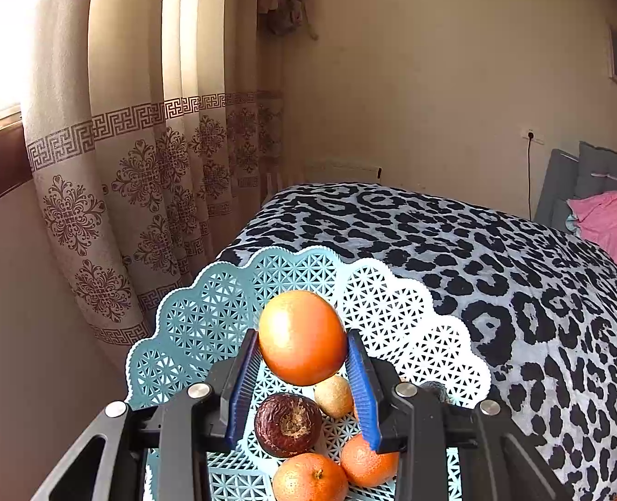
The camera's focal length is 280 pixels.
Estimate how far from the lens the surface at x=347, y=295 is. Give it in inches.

8.5

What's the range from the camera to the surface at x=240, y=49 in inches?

35.1

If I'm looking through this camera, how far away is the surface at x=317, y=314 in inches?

4.3

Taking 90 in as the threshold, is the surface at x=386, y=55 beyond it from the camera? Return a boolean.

False

